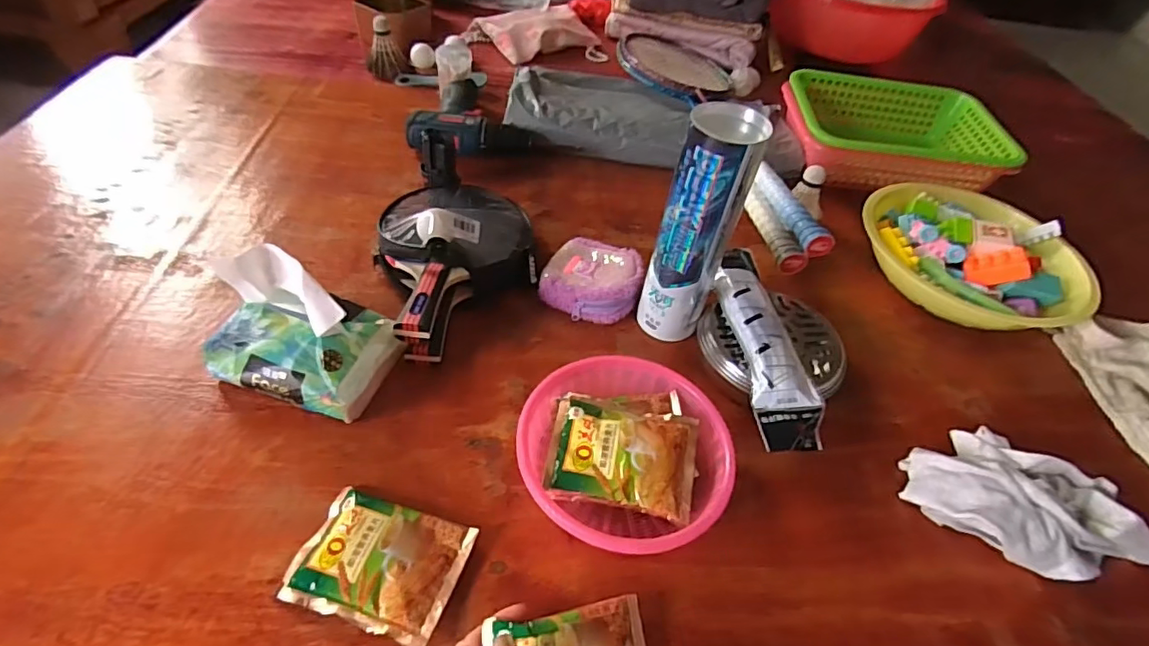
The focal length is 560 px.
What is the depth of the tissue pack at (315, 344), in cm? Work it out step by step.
Endpoints: (212, 263), (385, 376)
Actual size: about 17.7 cm
Size in pixels = sqrt((385 - 212)^2 + (376 - 263)^2) = 207 px
Distance = focal length * actual size / size in pixels = 560 * 17.7 / 207 = 47.9 cm
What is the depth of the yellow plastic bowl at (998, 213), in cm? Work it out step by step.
Endpoints: (861, 216), (1098, 310)
Actual size: about 30.4 cm
Size in pixels = sqrt((1098 - 861)^2 + (310 - 216)^2) = 255 px
Distance = focal length * actual size / size in pixels = 560 * 30.4 / 255 = 66.8 cm
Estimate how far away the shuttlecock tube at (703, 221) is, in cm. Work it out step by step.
Endpoints: (741, 103), (650, 337)
Actual size: about 23.3 cm
Size in pixels = sqrt((741 - 650)^2 + (337 - 103)^2) = 251 px
Distance = focal length * actual size / size in pixels = 560 * 23.3 / 251 = 52.0 cm
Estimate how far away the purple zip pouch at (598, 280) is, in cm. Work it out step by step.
Endpoints: (539, 280), (643, 280)
Actual size: about 11.5 cm
Size in pixels = 643 - 539 = 104 px
Distance = focal length * actual size / size in pixels = 560 * 11.5 / 104 = 61.9 cm
